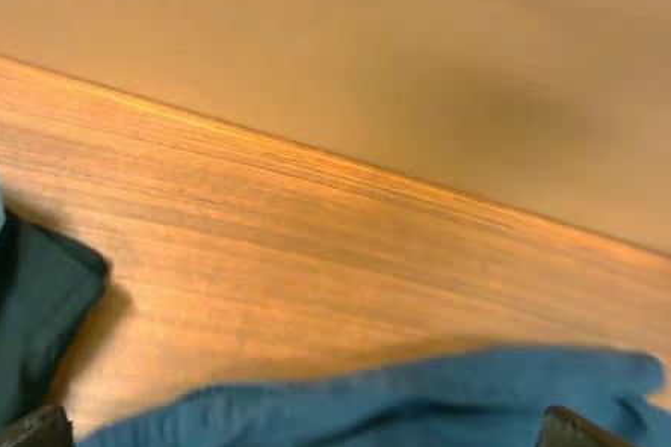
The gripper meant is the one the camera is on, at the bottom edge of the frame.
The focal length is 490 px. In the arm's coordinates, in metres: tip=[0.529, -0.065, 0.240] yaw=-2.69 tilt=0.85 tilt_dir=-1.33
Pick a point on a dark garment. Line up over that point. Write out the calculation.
Dark garment: at (387, 446)
Where the gripper would land: (224, 440)
Offset right in the picture ≈ 0.099 m
Offset up in the picture ≈ -0.002 m
Picture right, in the arm's axes = (cos(yaw), sin(yaw)) = (cos(-2.69), sin(-2.69)) = (-0.900, -0.436)
Picture up, in the arm's axes = (-sin(yaw), cos(yaw)) = (0.436, -0.900)
Move = offset right · picture right + offset up · picture up = 0.099 · (-0.900, -0.436) + (-0.002) · (0.436, -0.900) = (-0.090, -0.041) m
Target = tip + move = (0.529, -0.065) + (-0.090, -0.041) = (0.439, -0.106) m
Distance to move = √((-0.090)² + (-0.041)²) = 0.099 m
Lined up to begin with (within 0.02 m)? 0.099 ≥ 0.02, so no
